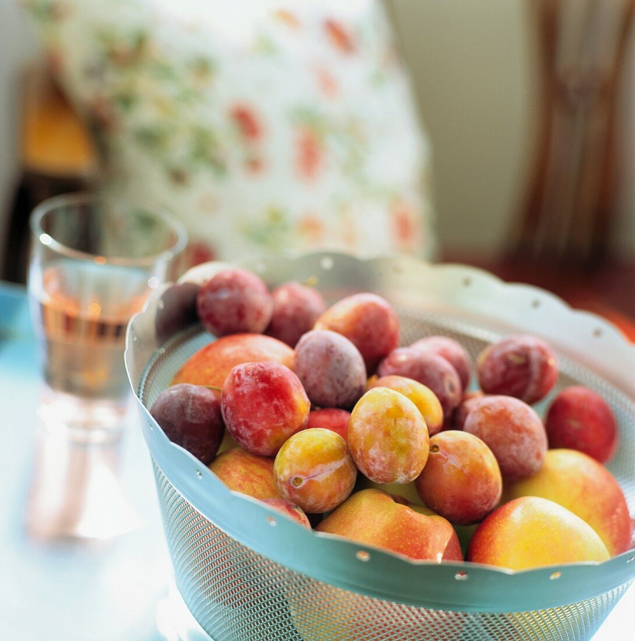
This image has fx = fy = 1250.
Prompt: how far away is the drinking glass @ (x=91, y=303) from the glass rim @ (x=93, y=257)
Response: 30 mm or so.

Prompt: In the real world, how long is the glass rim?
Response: It's about 79 mm long.

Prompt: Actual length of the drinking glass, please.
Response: I make the drinking glass about 116 mm.

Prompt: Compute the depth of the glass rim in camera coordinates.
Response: 594 mm, roughly.

